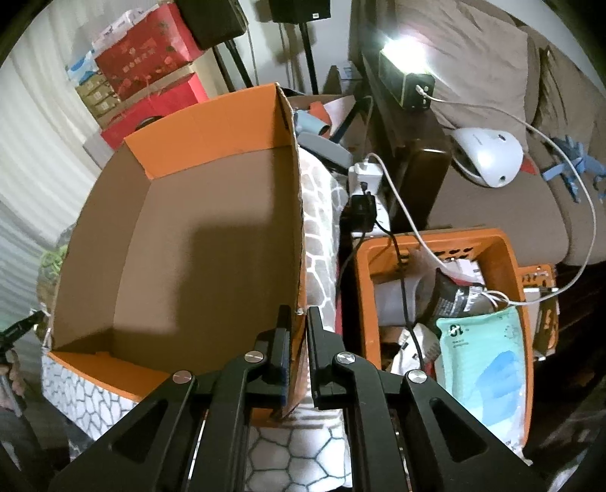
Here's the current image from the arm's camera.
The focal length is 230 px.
Tell me which of the surface at (225, 91) and the surface at (167, 131) sits nearer to the lens.
A) the surface at (167, 131)
B) the surface at (225, 91)
Answer: A
Tell me which of the surface at (372, 214) and the surface at (196, 97) sits nearer to the lens.
A) the surface at (372, 214)
B) the surface at (196, 97)
Answer: A
Tell me which of the surface at (424, 134) and the surface at (223, 365) sits nearer to the lens.
A) the surface at (223, 365)
B) the surface at (424, 134)
Answer: A
Tell me the distance from the viewpoint to the surface at (310, 207).
A) 6.0 inches
B) 9.7 inches
C) 3.7 inches
Answer: B
How far off is the surface at (372, 214) from the surface at (310, 207)?
A) 5.5 inches
B) 2.5 inches
Answer: A
